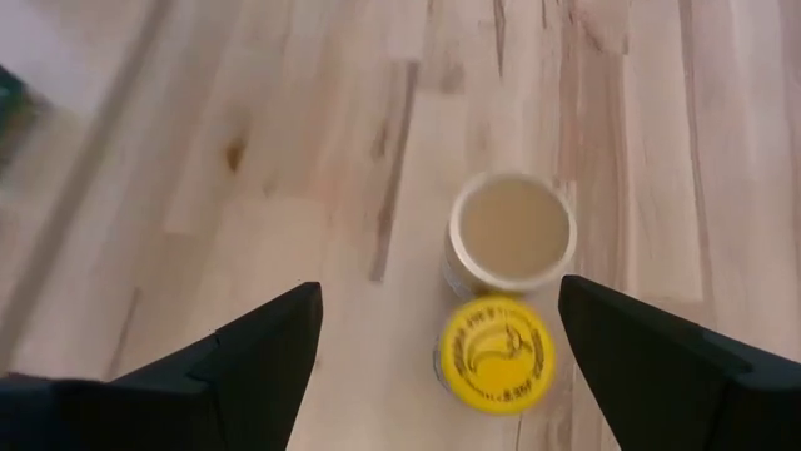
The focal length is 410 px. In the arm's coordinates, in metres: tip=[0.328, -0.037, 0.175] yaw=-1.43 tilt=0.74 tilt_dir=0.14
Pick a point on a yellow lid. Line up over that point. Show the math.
Yellow lid: at (496, 345)
Spot straight below the gripper: (418, 359)
Offset right in the image: about 0.029 m
Offset up in the image: about -0.004 m
Image right, in the arm's axes = (cos(yaw), sin(yaw)) = (cos(-1.43), sin(-1.43)) = (0.140, -0.990)
Image up, in the arm's axes = (-sin(yaw), cos(yaw)) = (0.990, 0.140)
Move = offset right * image right + offset up * image up = 0.029 * (0.140, -0.990) + (-0.004) * (0.990, 0.140) = (0.000, -0.029) m
New position = tip + move = (0.328, -0.037) + (0.000, -0.029) = (0.328, -0.066) m
Length of the move = sqrt(0.000^2 + (-0.029)^2) = 0.029 m
Already lined up (within 0.02 m)? 0.029 >= 0.02, so no
